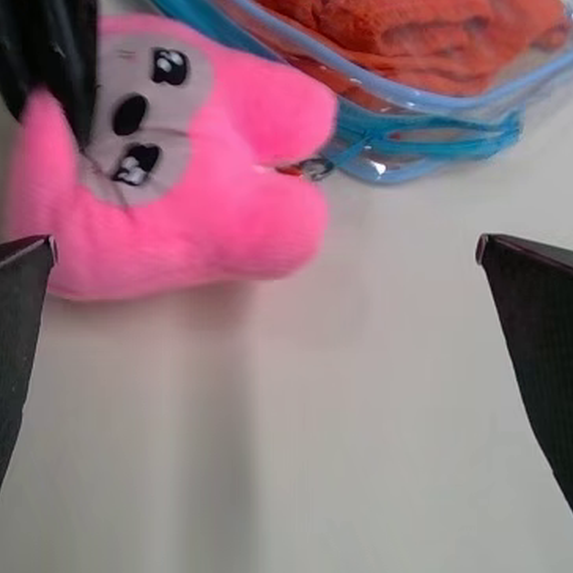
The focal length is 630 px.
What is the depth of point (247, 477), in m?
0.171
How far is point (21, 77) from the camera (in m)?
0.166
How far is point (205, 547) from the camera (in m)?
0.160
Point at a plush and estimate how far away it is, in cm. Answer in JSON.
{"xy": [177, 200], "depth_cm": 15.7}
